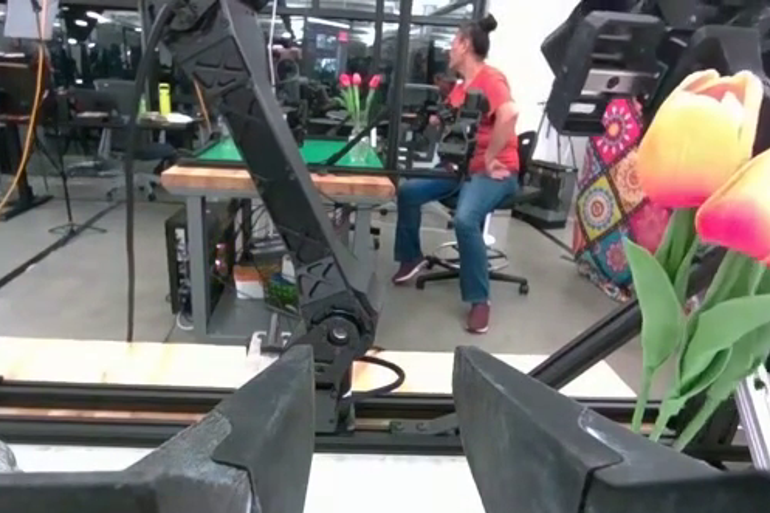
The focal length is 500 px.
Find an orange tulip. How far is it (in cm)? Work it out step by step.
Position in the image: (696, 146)
Edges: (665, 99), (735, 170)
Size in pixels = sqrt((735 - 665)**2 + (170 - 99)**2) = 100 px
Physical size ~ 3.2 cm
Distance from the camera = focal length * physical size / size in pixels = 500 * 3.2 / 100 = 16.0 cm
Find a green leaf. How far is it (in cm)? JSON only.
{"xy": [662, 309], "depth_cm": 20.7}
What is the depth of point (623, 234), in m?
2.745
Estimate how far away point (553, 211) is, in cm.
376.9
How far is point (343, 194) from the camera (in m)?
1.725
